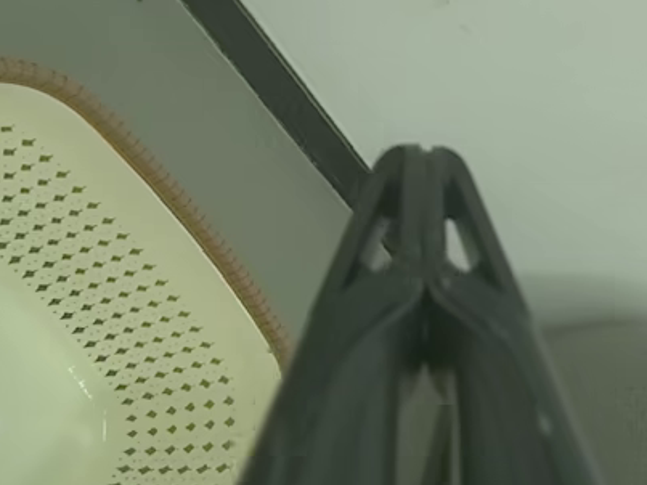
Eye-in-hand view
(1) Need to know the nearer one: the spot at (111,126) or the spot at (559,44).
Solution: the spot at (111,126)
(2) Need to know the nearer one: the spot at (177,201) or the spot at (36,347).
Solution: the spot at (177,201)
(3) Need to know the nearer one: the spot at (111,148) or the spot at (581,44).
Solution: the spot at (111,148)
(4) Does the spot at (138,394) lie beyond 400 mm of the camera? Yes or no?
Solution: yes
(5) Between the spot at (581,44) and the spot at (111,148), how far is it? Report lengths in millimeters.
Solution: 374 mm
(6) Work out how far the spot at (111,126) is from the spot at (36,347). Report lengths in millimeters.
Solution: 180 mm
